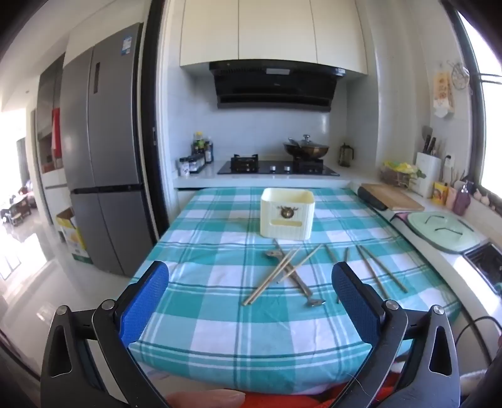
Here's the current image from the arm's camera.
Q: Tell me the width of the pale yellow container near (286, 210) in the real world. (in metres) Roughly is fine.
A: 0.16 metres
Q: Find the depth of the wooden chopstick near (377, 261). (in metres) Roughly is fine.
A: 0.46 metres
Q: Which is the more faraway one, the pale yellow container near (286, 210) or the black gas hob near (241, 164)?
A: the black gas hob
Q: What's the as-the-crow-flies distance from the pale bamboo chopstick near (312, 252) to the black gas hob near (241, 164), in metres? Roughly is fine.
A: 0.86 metres
